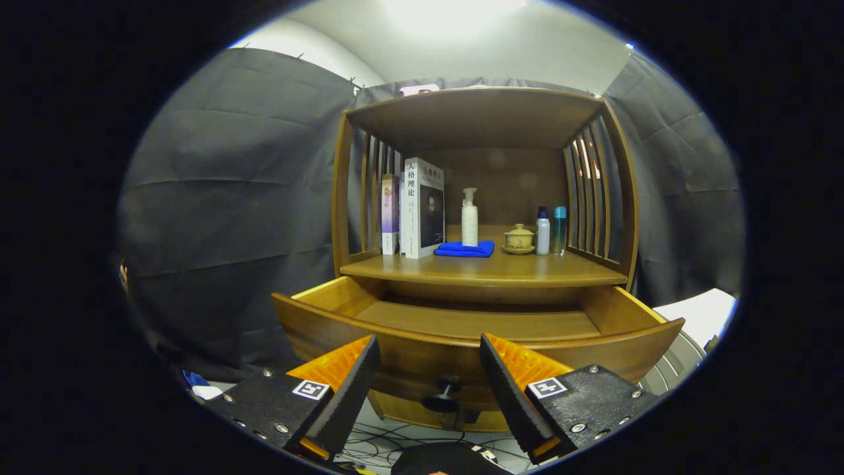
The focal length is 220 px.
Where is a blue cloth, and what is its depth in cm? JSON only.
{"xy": [452, 248], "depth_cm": 53.6}
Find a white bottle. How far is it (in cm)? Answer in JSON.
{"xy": [470, 210], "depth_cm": 55.5}
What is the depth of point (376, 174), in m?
0.515
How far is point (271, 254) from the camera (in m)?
0.735
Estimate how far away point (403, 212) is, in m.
0.548
